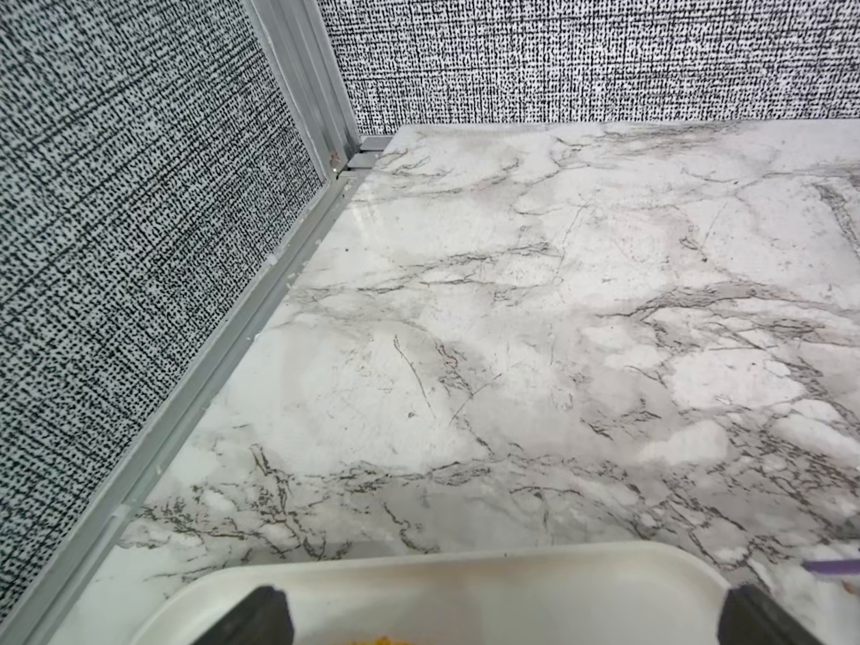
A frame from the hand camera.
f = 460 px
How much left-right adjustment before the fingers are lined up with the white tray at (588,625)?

right 3.2 centimeters

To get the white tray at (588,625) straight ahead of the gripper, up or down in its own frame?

down

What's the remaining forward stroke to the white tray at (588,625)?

3.8 centimeters

